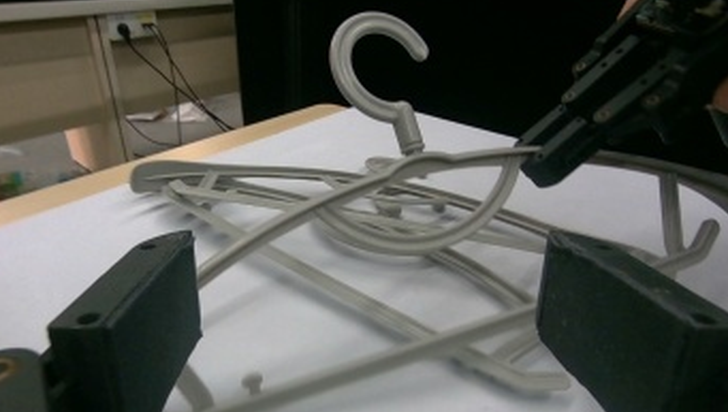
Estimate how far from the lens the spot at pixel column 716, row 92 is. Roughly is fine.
Around 247 mm
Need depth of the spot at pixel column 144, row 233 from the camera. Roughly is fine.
Around 378 mm
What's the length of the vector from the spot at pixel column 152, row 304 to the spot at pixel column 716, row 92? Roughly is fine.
Around 282 mm
